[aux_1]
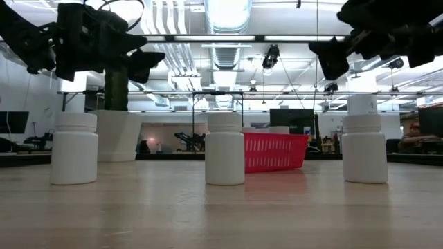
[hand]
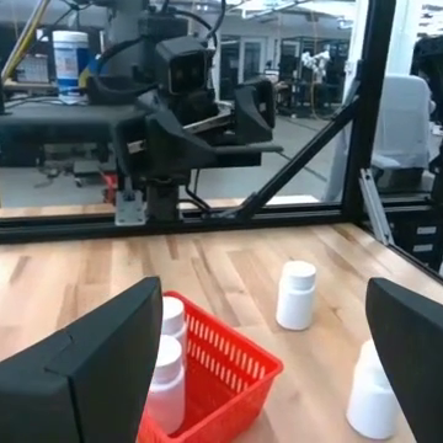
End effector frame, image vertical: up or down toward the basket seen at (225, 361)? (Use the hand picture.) Down.
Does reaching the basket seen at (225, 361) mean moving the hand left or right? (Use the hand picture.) Left.
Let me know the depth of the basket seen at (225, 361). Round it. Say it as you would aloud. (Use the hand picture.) Thirty-five centimetres.
